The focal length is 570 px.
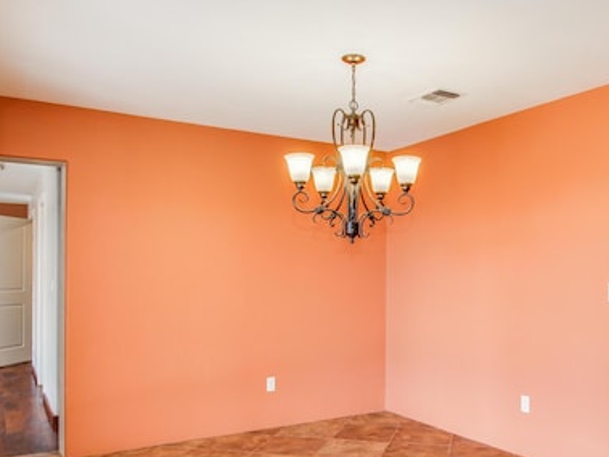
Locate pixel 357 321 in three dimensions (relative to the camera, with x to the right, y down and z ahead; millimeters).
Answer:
(494, 853, 5225)

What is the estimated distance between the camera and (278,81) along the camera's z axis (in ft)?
11.7

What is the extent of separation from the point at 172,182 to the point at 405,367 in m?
2.55

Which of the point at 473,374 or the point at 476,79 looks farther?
the point at 473,374

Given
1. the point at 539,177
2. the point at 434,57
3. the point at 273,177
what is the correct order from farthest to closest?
the point at 273,177
the point at 539,177
the point at 434,57

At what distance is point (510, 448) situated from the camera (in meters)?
3.93

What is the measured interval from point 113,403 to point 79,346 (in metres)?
0.47

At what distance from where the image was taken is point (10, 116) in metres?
4.11

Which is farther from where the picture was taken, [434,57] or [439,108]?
[439,108]

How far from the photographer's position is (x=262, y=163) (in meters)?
4.90

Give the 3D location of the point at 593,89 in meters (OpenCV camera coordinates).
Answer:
(1.81, -0.87, 3.46)

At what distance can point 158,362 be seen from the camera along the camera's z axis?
173 inches

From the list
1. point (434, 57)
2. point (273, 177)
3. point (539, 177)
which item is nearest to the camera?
point (434, 57)

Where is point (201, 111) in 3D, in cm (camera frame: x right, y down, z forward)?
(-73, -83, 432)

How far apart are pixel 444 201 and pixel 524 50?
1.91 meters

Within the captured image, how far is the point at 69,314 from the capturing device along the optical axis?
4.17 meters

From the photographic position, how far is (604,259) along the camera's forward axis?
11.0 feet

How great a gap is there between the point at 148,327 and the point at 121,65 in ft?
6.27

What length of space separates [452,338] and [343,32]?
2709mm

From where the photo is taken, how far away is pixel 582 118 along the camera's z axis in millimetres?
3541

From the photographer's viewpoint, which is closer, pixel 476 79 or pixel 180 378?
pixel 476 79

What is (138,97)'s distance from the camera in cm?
401

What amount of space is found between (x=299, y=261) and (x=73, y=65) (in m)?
2.32
